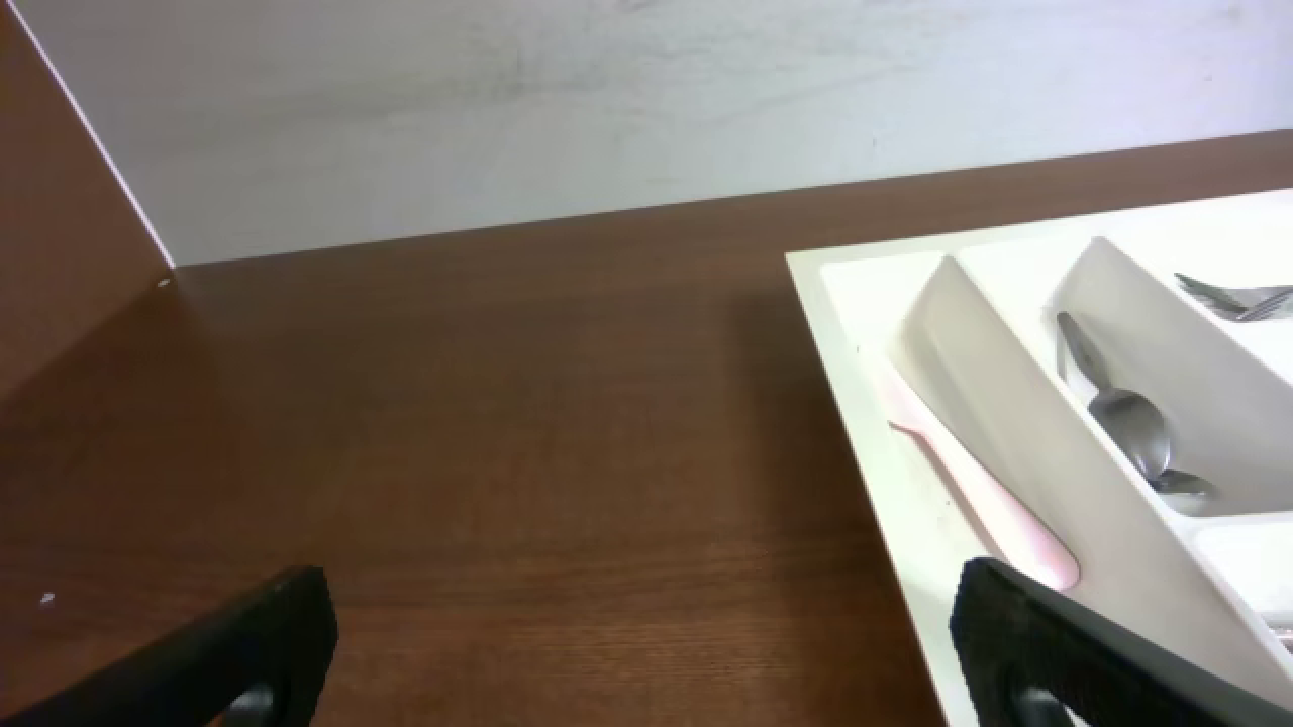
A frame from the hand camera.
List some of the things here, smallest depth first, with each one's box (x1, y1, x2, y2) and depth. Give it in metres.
pink plastic spatula: [881, 361, 1081, 592], 0.269 m
metal spoon: [1150, 469, 1216, 499], 0.283 m
metal spoon: [1057, 311, 1172, 483], 0.291 m
white cutlery tray: [790, 192, 1293, 723], 0.354 m
metal fork: [1176, 273, 1293, 323], 0.364 m

